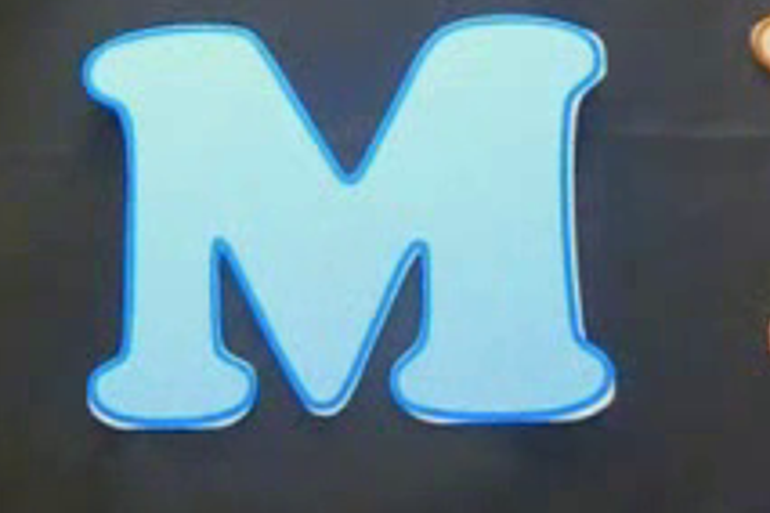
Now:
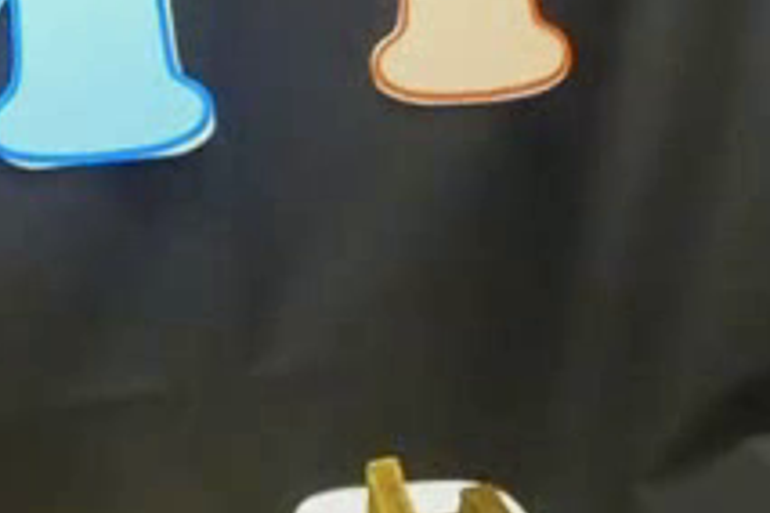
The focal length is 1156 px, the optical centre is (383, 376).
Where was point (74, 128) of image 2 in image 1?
[478, 388]
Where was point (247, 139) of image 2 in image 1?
[643, 401]
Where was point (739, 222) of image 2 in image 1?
out of view
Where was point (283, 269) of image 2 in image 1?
out of view
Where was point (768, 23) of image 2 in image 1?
out of view
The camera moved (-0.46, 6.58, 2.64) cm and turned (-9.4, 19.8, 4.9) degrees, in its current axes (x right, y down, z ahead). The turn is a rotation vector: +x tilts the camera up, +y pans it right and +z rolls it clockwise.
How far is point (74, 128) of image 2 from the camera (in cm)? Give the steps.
In image 1: (478, 388)
Lens distortion: too large to triangulate
Estimated depth ~ 72.6 cm
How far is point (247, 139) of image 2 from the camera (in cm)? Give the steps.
In image 1: (643, 401)
Lens distortion: too large to triangulate
Estimated depth ~ 77.5 cm
